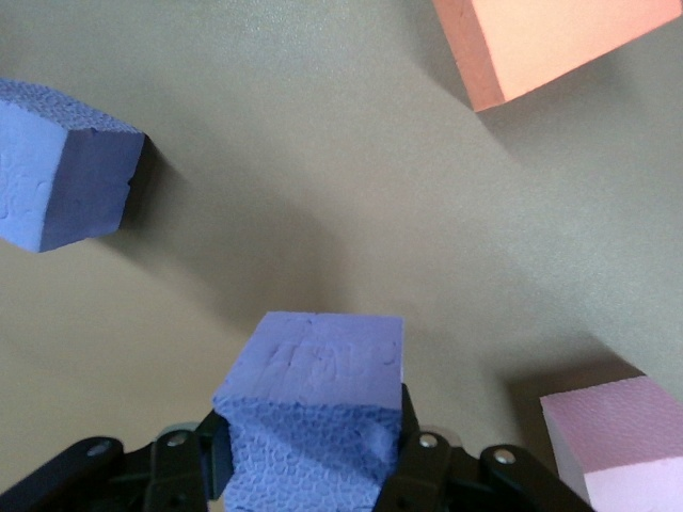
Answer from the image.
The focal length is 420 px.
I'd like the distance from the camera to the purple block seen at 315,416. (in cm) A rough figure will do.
12 cm
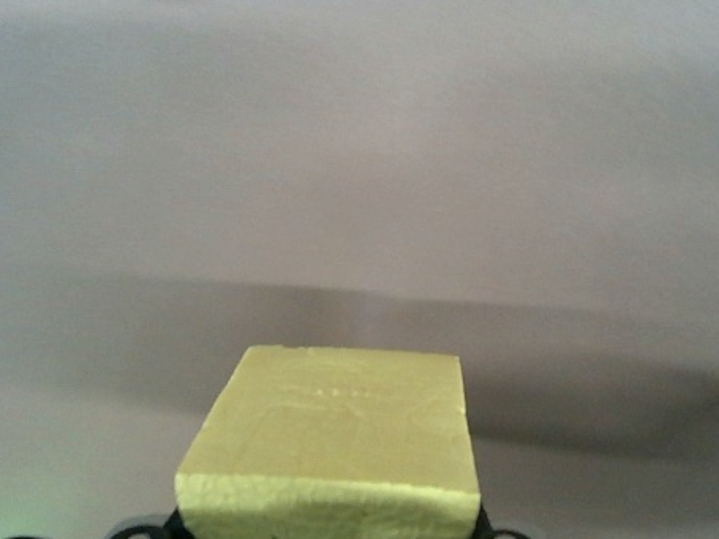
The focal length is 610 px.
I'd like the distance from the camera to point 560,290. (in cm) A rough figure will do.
22 cm
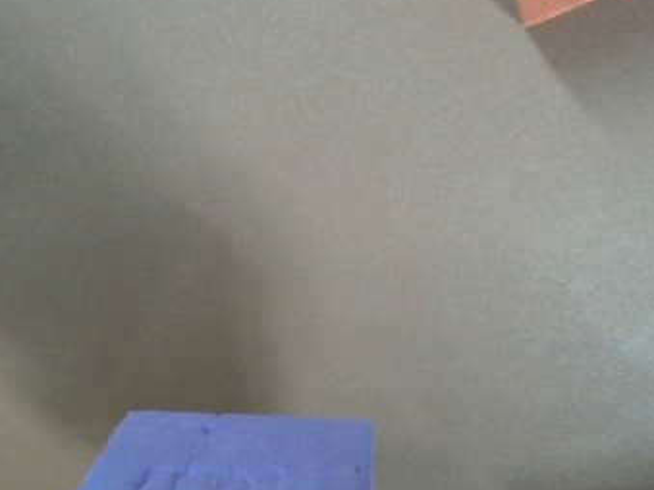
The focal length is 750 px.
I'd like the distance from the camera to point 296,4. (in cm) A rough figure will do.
21 cm
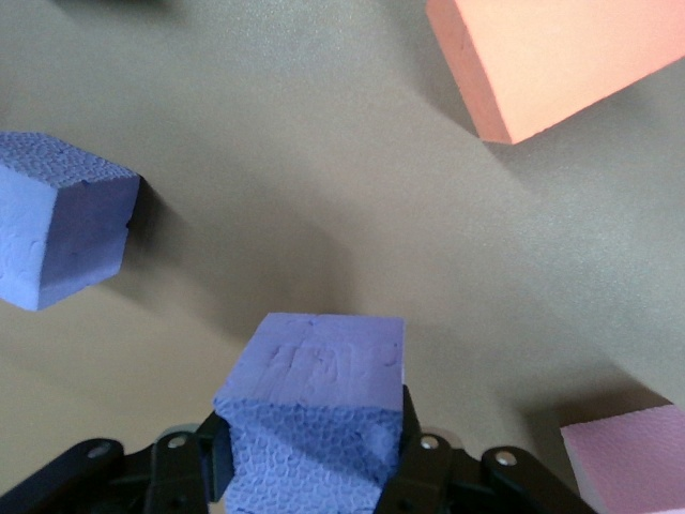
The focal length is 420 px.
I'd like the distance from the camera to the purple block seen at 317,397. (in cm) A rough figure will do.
13 cm
